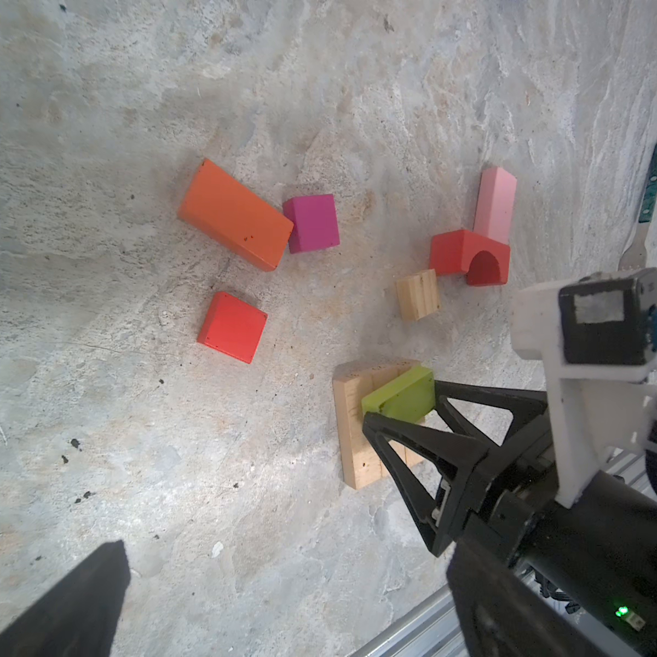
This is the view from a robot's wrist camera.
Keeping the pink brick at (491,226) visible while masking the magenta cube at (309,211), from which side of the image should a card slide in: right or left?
left
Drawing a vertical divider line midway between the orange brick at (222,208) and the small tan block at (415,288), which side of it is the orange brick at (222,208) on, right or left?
left
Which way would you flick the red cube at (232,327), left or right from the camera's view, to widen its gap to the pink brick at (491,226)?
left
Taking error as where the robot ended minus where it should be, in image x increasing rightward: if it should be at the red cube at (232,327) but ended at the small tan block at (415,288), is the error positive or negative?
positive
